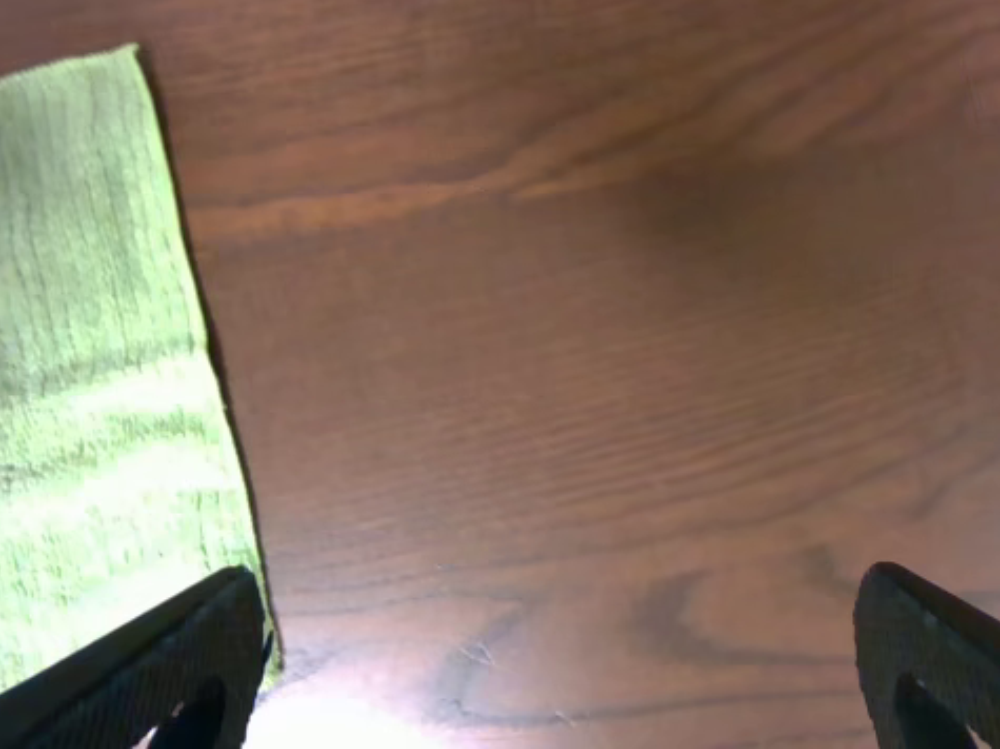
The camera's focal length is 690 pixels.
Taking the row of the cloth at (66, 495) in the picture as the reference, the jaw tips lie below it.
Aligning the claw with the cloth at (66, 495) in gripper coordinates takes 21 cm left and 10 cm down.
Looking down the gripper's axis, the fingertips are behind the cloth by 17 cm.
